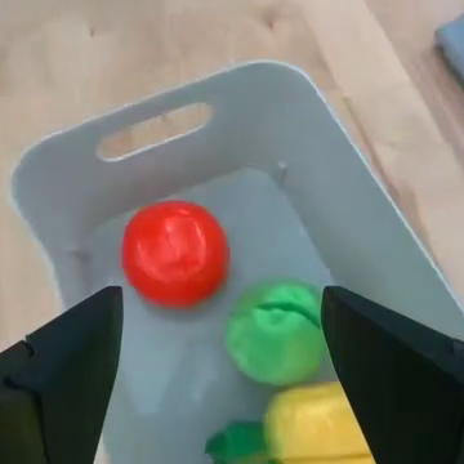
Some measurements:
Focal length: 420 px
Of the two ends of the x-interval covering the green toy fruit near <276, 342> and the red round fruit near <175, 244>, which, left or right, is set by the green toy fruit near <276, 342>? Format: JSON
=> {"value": "right"}
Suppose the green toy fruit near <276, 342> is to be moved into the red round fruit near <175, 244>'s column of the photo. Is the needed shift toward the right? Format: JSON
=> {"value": "no"}
